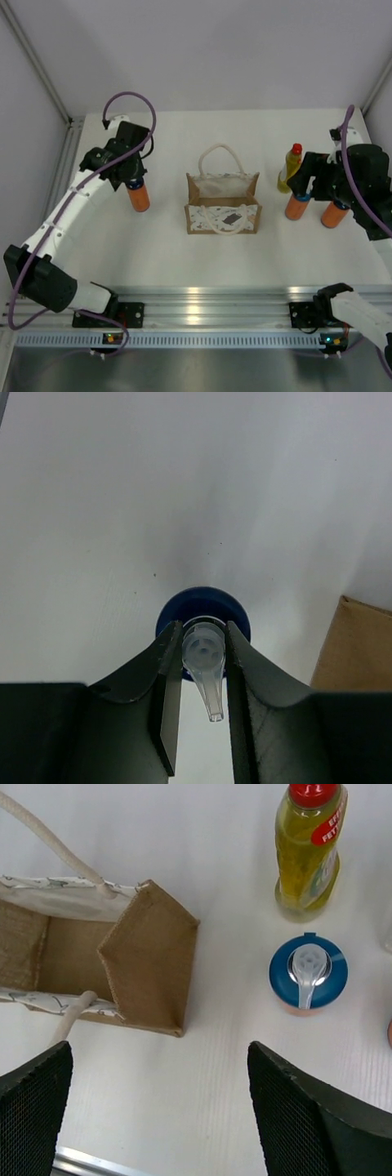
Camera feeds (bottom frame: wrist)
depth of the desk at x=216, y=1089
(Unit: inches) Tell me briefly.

The desk at x=216, y=1089 is at a depth of 16.6 in.

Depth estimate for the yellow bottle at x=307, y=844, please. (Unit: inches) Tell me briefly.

In camera coordinates, the yellow bottle at x=307, y=844 has a depth of 11.0 in.

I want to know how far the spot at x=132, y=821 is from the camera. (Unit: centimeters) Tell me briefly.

The distance between the lens and the spot at x=132, y=821 is 49.7 cm.

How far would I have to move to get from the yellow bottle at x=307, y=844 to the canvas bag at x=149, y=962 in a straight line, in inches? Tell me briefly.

The yellow bottle at x=307, y=844 and the canvas bag at x=149, y=962 are 7.1 in apart.

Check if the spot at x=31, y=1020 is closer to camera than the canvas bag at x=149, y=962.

No.

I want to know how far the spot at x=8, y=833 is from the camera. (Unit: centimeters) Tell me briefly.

From the viewpoint of this photo, the spot at x=8, y=833 is 54.8 cm away.

